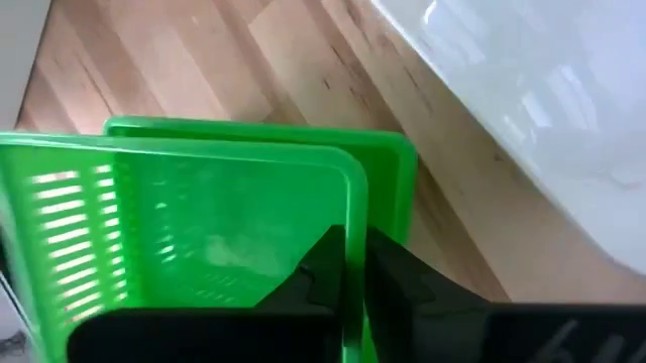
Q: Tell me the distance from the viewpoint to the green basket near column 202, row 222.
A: The depth is 16.7cm.
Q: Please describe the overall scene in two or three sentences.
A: A black gripper is positioned at the rim of a green plastic basket with slotted sides, and a second green container is partly visible beneath it. Both are above a wood-patterned surface. A glossy white object occupies the upper right of the view, and a pale object is partly visible at the upper left.
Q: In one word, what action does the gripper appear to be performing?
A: Grasping
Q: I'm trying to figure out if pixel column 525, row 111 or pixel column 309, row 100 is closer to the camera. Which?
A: Pretty sure it's pixel column 525, row 111.
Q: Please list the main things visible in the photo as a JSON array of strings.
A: ["green slotted basket", "second green container", "black gripper", "wood-patterned surface", "glossy white object"]
